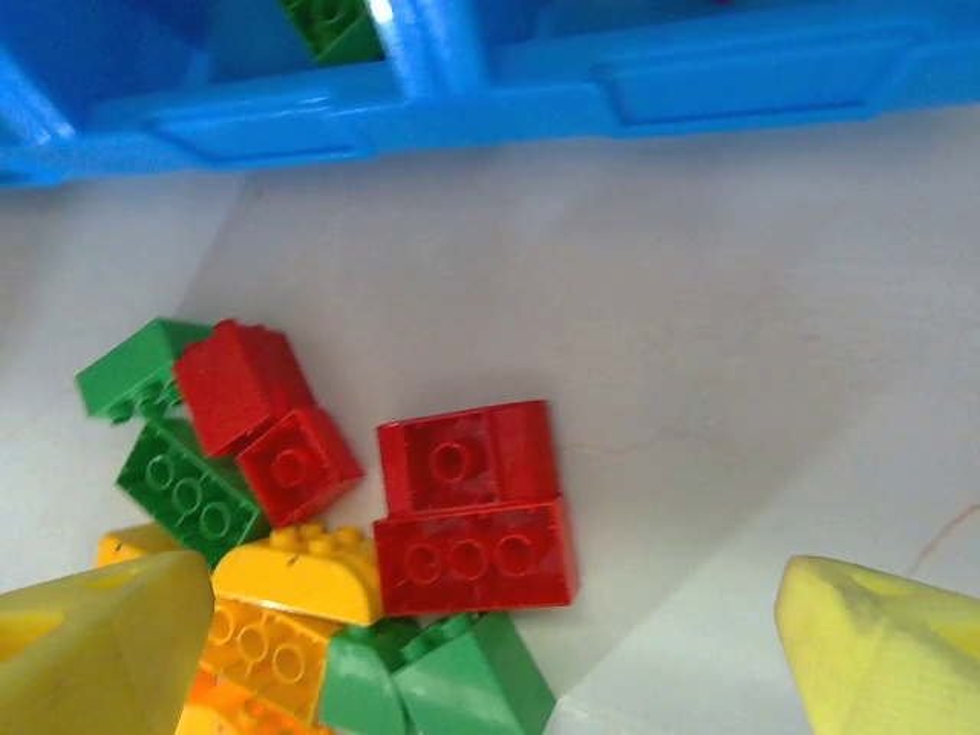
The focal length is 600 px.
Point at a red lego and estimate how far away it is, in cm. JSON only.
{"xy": [239, 378], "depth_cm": 21.4}
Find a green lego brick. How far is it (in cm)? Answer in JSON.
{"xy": [127, 383], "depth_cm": 22.9}
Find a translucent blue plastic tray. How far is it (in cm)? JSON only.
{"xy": [114, 84], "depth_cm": 22.3}
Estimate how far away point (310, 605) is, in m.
0.198
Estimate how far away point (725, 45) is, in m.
0.145
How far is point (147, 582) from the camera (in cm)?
7.8
